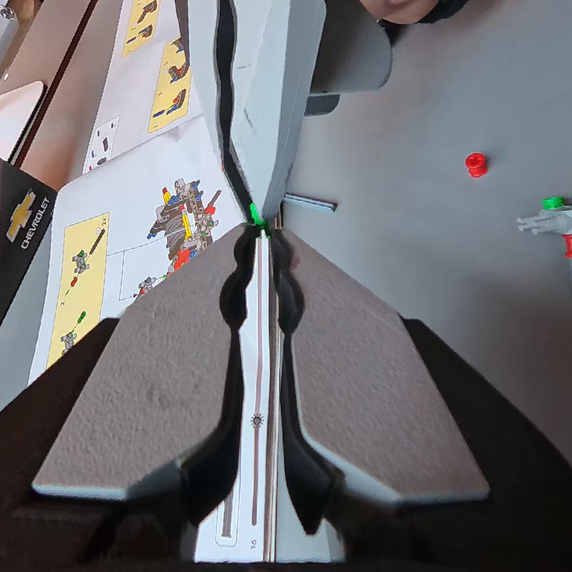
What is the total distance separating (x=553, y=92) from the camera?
19.9 centimetres

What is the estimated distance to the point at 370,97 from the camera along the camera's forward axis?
0.251 metres

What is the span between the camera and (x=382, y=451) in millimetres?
71

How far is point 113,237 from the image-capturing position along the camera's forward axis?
0.310 metres

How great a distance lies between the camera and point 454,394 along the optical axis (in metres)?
0.081

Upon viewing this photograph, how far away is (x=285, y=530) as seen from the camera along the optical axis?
0.611 feet

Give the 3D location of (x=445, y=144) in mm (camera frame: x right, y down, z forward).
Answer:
(72, -65, 216)

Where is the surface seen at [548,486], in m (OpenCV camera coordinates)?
(0.036, 0.028, 0.068)

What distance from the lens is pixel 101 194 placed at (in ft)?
1.068

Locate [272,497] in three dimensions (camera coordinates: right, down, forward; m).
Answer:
(-0.006, 0.086, 0.193)

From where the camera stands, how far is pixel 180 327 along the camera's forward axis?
0.303 feet

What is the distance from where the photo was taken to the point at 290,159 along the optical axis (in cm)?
14.1
